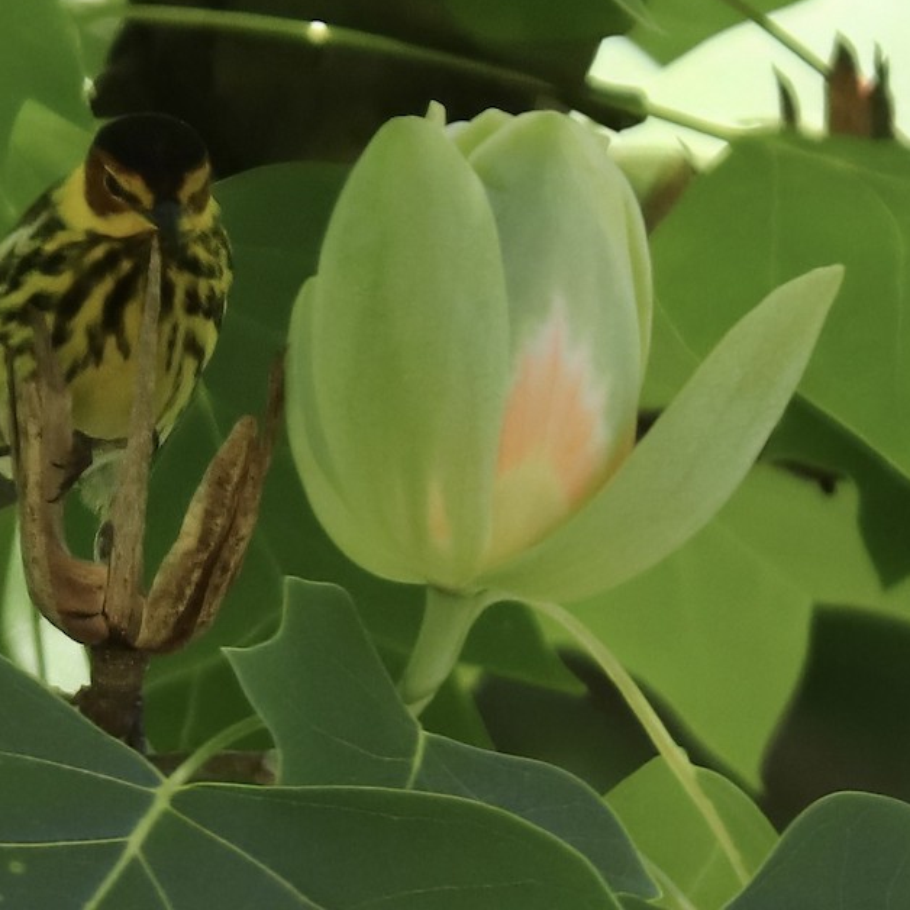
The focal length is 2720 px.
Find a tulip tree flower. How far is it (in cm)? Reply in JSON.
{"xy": [513, 373], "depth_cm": 28.4}
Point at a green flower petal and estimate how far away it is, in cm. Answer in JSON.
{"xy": [405, 361], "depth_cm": 28.1}
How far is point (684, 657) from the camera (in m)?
0.425
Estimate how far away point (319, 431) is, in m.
0.292
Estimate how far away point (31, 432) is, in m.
0.298
